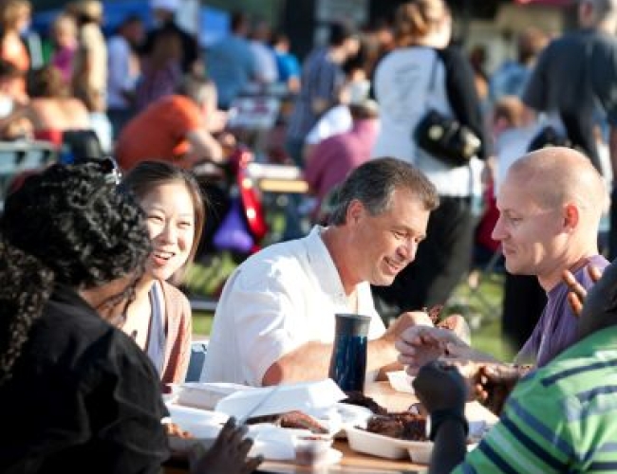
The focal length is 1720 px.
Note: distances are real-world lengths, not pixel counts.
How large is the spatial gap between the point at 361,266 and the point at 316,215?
5880 mm

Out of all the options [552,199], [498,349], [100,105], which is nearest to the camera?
[552,199]

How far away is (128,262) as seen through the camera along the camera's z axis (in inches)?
127

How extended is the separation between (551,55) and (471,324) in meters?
2.38

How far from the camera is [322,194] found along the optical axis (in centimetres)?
1119

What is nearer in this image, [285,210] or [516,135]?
[516,135]

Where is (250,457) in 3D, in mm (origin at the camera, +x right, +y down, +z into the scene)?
(-118, 445, 3473)

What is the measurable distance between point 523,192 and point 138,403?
179cm

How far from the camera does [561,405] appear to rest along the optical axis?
112 inches

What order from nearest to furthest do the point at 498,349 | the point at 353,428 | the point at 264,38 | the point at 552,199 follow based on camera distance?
1. the point at 353,428
2. the point at 552,199
3. the point at 498,349
4. the point at 264,38

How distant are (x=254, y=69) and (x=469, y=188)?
10742 millimetres

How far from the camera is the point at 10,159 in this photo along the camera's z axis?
1145cm

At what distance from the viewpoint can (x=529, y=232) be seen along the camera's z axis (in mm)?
4566

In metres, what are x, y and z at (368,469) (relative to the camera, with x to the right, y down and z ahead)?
(0.13, 0.49, 3.62)

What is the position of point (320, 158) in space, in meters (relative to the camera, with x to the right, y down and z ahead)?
(0.08, -0.51, 11.19)

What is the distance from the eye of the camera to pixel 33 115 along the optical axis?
39.8 feet

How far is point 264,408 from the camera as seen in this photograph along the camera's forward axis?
3812mm

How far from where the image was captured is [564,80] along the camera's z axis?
8.84m

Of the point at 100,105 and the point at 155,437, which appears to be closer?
the point at 155,437

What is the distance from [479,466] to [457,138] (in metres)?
5.57

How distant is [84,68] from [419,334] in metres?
10.1

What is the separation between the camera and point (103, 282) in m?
3.21

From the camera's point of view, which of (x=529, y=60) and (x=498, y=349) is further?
(x=529, y=60)
